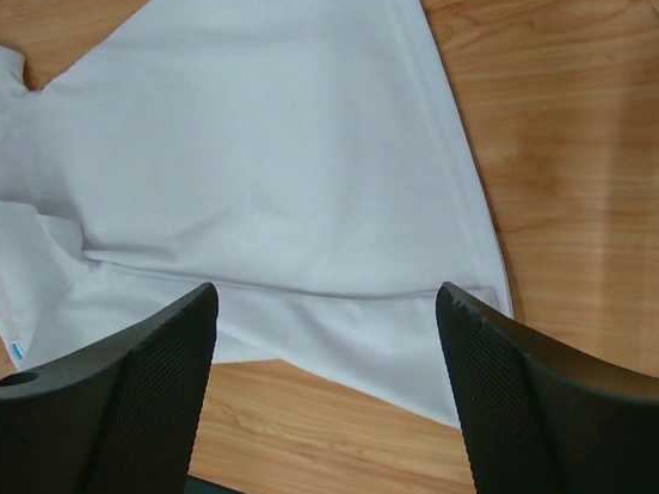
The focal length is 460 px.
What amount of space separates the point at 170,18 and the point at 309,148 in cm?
14.8

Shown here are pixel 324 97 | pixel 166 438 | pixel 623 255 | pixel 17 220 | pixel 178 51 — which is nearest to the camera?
pixel 166 438

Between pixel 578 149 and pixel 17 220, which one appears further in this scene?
pixel 17 220

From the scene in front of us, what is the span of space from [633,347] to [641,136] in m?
0.114

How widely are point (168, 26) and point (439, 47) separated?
0.668 feet

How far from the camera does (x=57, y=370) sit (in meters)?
0.080

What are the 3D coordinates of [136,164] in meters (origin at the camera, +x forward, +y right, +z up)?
(0.384, -0.161, 0.069)

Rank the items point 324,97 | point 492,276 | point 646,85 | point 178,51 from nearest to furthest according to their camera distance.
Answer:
point 646,85, point 492,276, point 324,97, point 178,51

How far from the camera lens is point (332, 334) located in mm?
316

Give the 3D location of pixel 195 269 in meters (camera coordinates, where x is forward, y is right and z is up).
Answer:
(0.383, -0.111, -0.018)

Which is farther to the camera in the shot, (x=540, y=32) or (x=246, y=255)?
(x=246, y=255)

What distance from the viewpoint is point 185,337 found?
11.5 cm

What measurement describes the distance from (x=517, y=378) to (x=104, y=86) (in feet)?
1.311

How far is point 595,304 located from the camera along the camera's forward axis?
0.255m

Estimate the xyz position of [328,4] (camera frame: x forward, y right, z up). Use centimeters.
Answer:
(27.9, 0.0, 15.0)

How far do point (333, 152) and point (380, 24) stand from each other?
3.23 inches

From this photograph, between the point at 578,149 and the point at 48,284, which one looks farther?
the point at 48,284

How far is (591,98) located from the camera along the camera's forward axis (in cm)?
23.1

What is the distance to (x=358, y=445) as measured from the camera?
353 mm

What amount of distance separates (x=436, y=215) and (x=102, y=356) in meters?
0.226

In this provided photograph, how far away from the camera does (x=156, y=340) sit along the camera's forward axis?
0.097 m

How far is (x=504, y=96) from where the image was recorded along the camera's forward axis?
24.9cm

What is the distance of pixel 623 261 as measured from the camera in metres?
0.243
